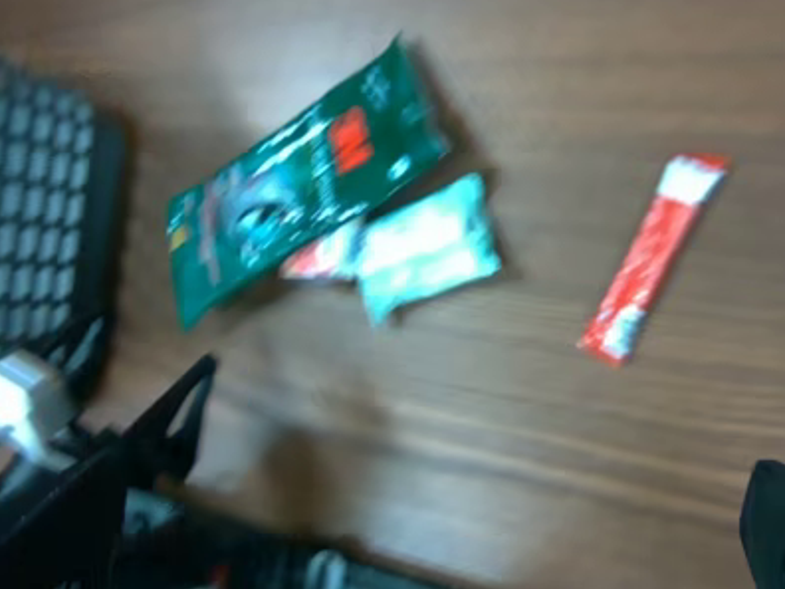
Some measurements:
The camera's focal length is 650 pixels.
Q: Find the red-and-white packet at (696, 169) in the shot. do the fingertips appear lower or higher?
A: In the shot, the fingertips appear lower than the red-and-white packet at (696, 169).
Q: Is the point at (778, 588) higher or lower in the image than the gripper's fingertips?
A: The point at (778, 588) is lower in the image.
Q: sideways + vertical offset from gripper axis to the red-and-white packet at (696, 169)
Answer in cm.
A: Move the gripper 17.9cm right and 5.9cm down.
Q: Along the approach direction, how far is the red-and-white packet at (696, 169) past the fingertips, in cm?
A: 35.5cm more.
